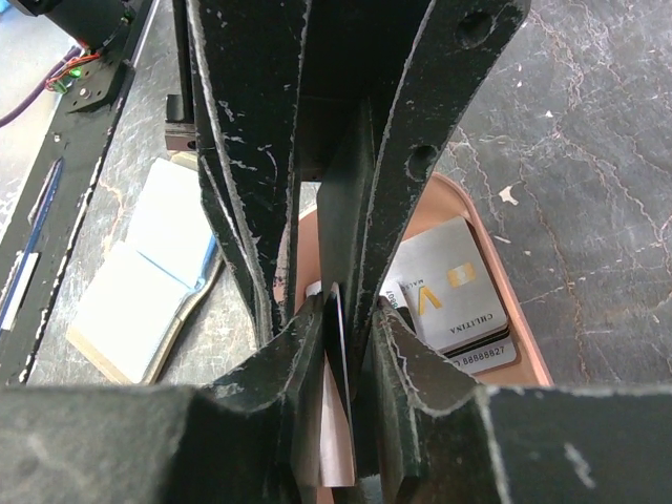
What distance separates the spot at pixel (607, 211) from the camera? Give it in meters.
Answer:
It's 0.186 meters away.
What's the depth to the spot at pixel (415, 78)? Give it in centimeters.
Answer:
I'd say 9.2 centimeters.
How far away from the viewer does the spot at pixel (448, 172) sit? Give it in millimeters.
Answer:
Estimated at 232 millimeters.
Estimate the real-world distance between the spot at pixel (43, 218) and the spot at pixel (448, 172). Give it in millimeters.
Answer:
About 386 millimeters apart.
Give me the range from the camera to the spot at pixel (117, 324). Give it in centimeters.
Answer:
Close to 30.1 centimeters.
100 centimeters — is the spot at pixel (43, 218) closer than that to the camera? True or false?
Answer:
true
